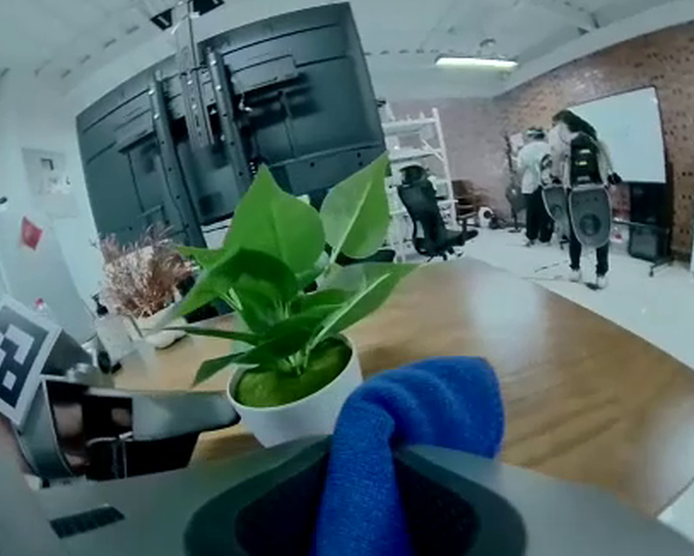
**How much extra distance from the camera does point x=228, y=106 have compared with the blue cloth located at x=382, y=476 (cm)? Round it.**
59cm

**Of the two, point x=299, y=177 and point x=291, y=425, which one is farther back?**
point x=299, y=177

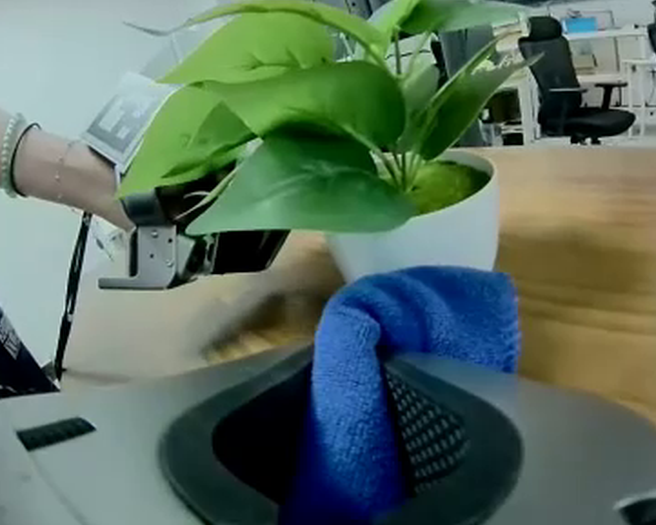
**Of the two, the blue cloth located at x=395, y=340 and point x=115, y=162, which one is farther back?**
point x=115, y=162

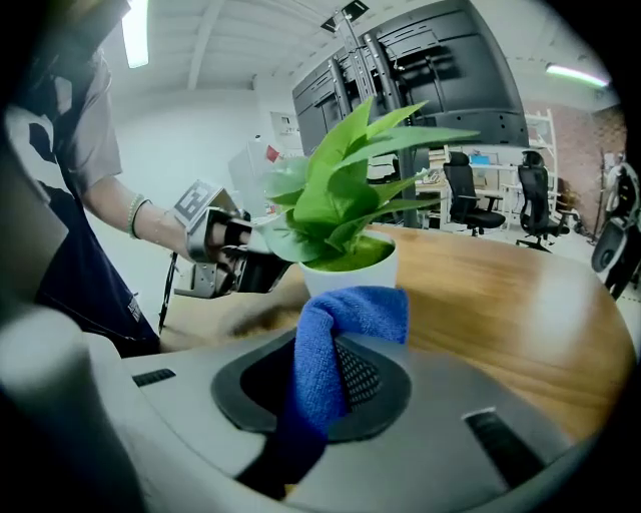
**Of the two, the blue cloth located at x=340, y=321 and point x=234, y=244, which one is farther back?**
point x=234, y=244

